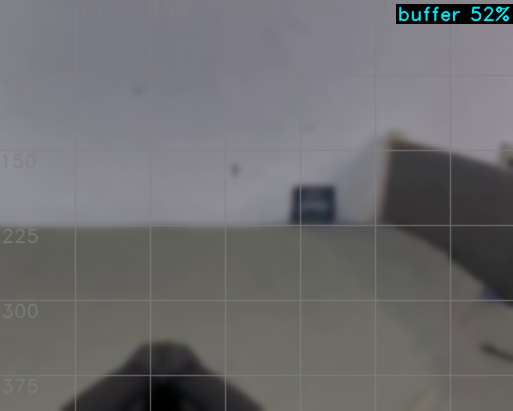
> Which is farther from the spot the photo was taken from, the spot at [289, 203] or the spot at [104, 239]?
the spot at [289, 203]
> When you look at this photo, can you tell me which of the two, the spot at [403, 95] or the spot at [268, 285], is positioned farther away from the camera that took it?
the spot at [403, 95]
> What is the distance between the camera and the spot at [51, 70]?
0.930 m
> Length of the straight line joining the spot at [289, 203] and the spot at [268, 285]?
0.536 m
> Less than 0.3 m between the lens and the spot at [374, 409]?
no
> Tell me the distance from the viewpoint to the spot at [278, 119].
1.176 m
